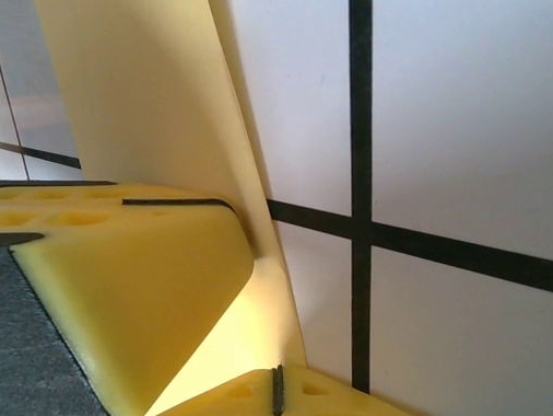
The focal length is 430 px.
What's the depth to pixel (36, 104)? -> Estimated at 0.175 m.
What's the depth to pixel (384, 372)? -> Estimated at 0.074 m.
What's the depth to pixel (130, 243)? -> Estimated at 0.069 m.
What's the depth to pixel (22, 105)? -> Estimated at 0.189 m.
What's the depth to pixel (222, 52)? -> Estimated at 0.084 m.
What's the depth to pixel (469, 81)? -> Estimated at 0.053 m.
